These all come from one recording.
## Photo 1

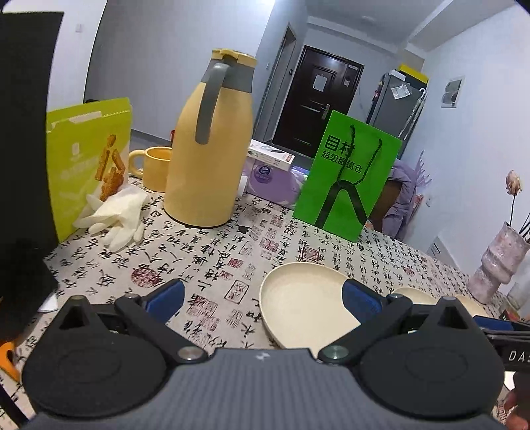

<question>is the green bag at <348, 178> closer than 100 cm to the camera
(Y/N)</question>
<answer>Y.</answer>
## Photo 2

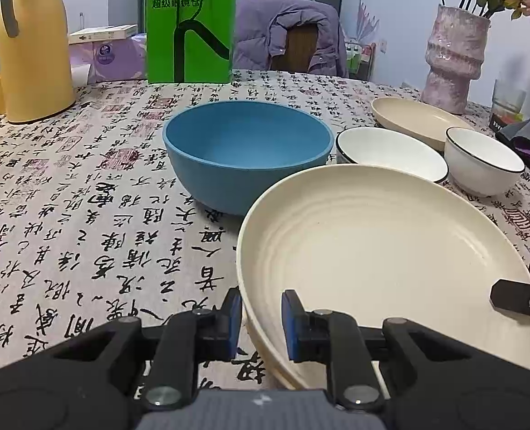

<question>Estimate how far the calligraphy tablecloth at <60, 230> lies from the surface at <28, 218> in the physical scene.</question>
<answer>5.2 cm.</answer>
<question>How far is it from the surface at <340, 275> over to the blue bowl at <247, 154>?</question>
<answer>19.6 cm.</answer>
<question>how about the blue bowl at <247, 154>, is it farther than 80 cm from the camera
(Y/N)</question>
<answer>N.</answer>
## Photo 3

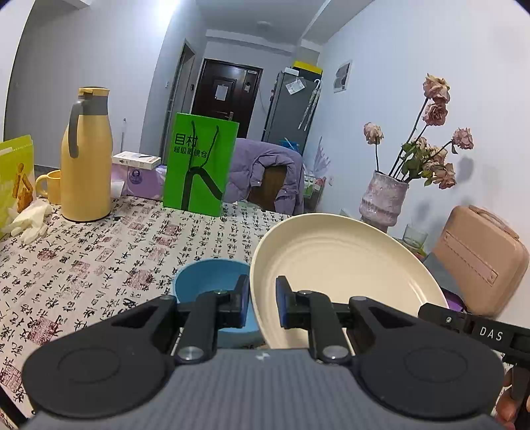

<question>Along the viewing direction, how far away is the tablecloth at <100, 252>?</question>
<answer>41.5 cm.</answer>
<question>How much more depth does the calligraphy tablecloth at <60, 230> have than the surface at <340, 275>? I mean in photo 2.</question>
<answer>6.9 cm.</answer>
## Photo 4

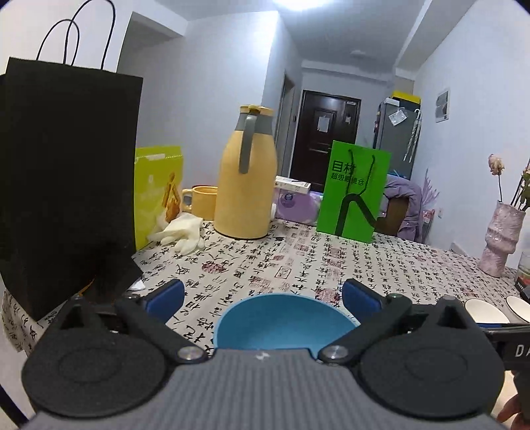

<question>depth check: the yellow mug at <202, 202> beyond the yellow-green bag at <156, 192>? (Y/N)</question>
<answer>Y.</answer>
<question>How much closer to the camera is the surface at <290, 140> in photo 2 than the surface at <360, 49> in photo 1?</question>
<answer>332.5 cm.</answer>
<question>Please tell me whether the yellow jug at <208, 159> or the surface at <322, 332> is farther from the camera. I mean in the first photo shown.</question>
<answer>The yellow jug at <208, 159>.</answer>
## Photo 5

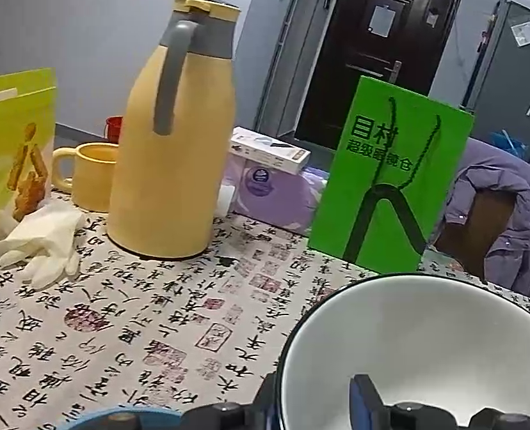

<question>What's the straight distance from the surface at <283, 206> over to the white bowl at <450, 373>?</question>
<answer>61.3 cm.</answer>
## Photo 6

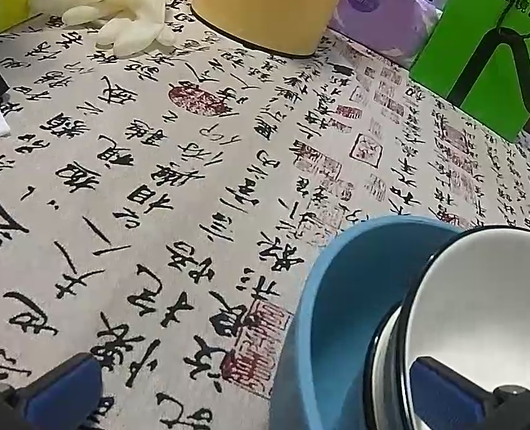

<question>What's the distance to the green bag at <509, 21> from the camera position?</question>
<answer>53.7 cm.</answer>
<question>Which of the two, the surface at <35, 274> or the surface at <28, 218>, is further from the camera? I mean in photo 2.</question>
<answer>The surface at <28, 218>.</answer>
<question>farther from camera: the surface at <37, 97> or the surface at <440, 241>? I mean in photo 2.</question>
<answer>The surface at <37, 97>.</answer>
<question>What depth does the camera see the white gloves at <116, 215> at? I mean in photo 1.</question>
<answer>35.4 cm.</answer>
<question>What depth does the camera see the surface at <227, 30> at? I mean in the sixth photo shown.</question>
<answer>45.0 cm.</answer>
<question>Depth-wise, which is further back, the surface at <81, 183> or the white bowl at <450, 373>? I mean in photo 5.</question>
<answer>The surface at <81, 183>.</answer>
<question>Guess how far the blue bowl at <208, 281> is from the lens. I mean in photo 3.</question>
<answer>37.9 cm.</answer>
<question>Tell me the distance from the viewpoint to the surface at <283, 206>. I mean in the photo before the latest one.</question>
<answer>77.3 cm.</answer>
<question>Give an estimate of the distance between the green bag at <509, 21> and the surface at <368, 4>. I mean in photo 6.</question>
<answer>19.2 cm.</answer>
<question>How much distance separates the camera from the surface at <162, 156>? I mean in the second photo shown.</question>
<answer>39.5 cm.</answer>
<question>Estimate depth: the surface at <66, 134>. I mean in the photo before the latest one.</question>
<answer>328.0 cm.</answer>
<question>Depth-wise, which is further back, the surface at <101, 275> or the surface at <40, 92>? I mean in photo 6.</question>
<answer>The surface at <40, 92>.</answer>
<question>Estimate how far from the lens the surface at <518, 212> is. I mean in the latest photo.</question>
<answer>42.9 cm.</answer>
